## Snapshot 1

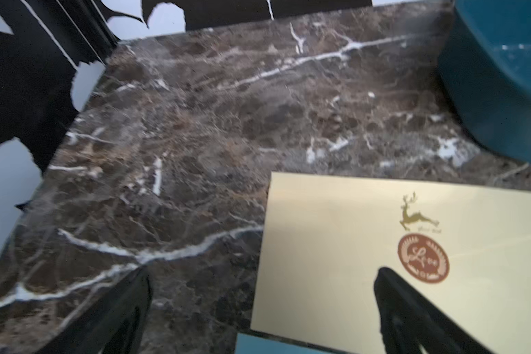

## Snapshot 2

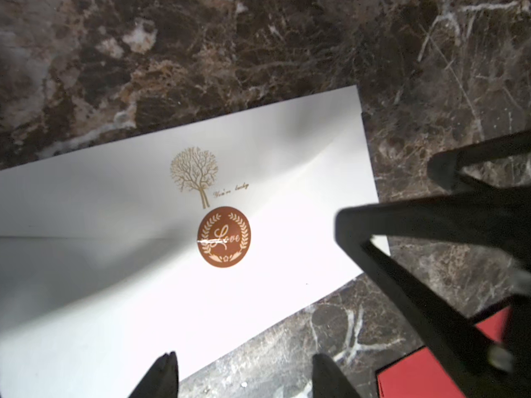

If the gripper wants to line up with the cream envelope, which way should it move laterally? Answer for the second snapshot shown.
left
